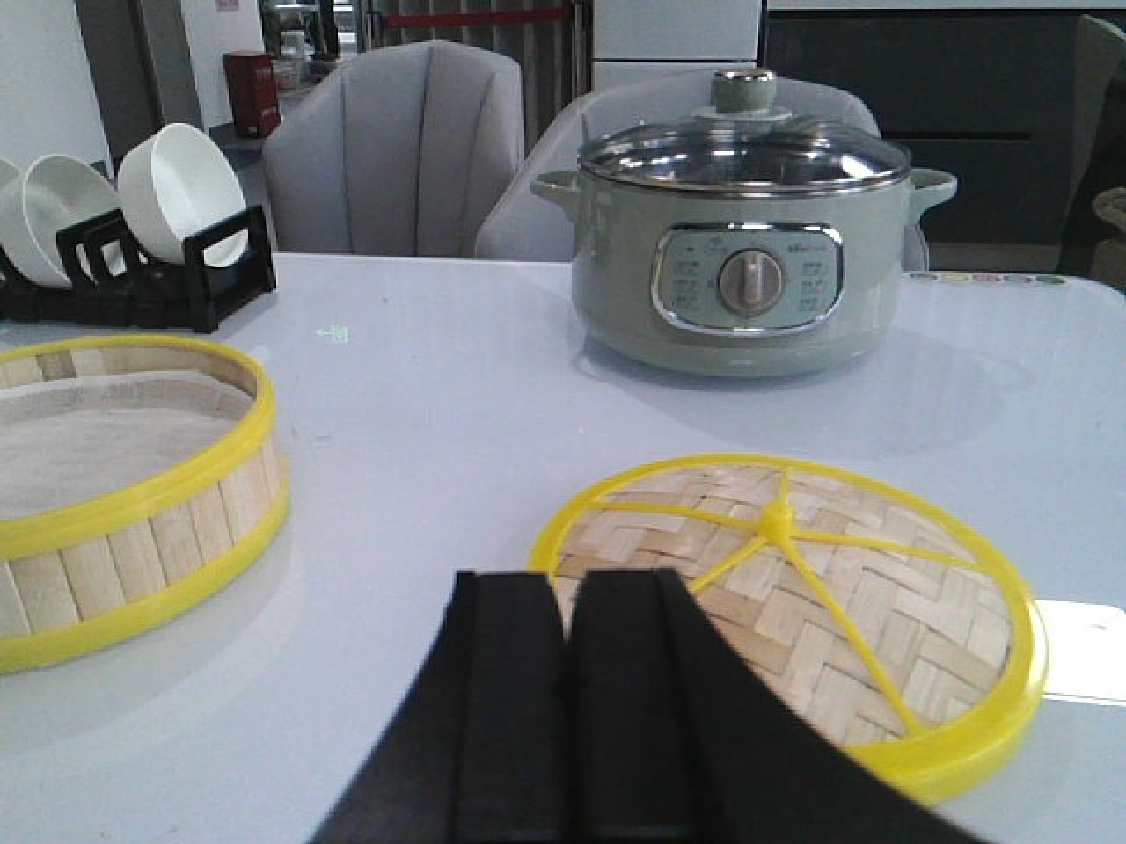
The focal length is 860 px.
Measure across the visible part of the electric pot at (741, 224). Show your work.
True size ≈ 20.7 cm
Edge pixels: (649, 362), (791, 113)
Size in pixels = √((791 − 649)² + (362 − 113)²) = 287 px
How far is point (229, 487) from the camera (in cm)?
40.9
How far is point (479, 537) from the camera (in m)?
0.452
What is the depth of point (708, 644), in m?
0.097
